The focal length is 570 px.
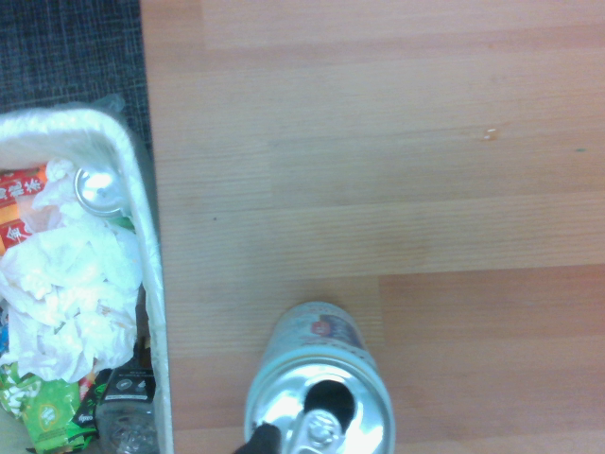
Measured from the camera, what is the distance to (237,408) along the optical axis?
0.339 m

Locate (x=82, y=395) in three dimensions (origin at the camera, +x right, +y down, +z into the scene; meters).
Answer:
(-0.184, 0.146, 0.481)

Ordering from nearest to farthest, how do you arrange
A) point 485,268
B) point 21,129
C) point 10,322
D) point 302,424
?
point 302,424, point 485,268, point 21,129, point 10,322

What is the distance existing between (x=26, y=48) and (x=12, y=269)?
41.0 cm

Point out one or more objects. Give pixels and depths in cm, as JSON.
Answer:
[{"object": "trash bin", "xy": [146, 246], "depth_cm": 40.0}]

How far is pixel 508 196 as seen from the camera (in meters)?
0.339

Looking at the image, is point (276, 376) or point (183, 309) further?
point (183, 309)

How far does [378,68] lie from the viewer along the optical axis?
33.9cm

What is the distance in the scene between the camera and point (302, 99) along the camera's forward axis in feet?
1.114

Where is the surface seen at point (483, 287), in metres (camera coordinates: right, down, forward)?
(0.106, 0.039, 0.339)

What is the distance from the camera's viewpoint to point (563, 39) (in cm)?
34.0

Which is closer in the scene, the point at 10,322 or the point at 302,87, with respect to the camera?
the point at 302,87

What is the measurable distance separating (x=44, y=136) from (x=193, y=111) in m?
0.133

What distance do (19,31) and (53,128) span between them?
1.519 feet

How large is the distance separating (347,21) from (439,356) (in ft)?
0.671

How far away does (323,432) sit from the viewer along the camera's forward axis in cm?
19.2

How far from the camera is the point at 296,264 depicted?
0.339 meters

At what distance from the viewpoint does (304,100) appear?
339mm
